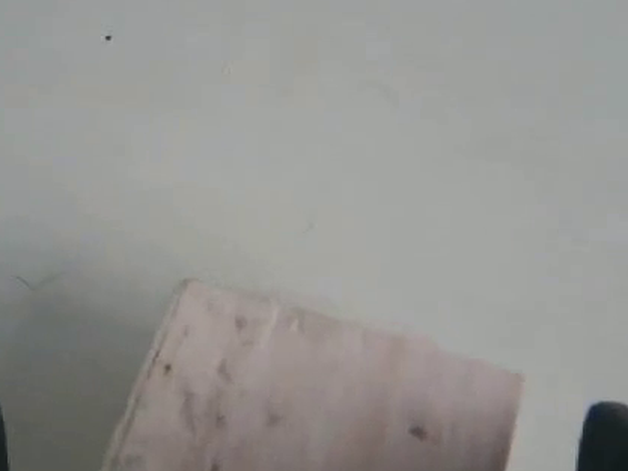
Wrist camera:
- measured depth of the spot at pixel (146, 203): 20.0 centimetres.
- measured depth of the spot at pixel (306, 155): 20.3 centimetres.
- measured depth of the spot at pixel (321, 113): 20.8 centimetres.
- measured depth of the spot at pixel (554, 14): 21.3 centimetres.
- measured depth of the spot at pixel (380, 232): 19.3 centimetres.
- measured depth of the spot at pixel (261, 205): 19.8 centimetres.
